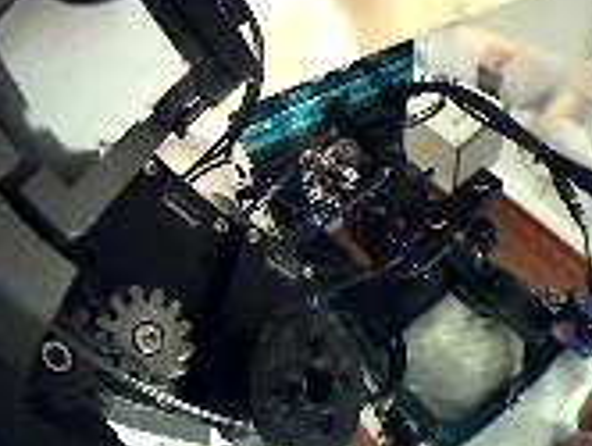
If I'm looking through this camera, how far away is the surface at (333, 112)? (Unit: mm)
397 mm from the camera.

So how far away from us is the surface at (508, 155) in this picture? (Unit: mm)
1228 mm or so.

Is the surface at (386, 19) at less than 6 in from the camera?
no

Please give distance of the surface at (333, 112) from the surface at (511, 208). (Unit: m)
approx 1.434 m

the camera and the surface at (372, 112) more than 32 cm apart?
yes

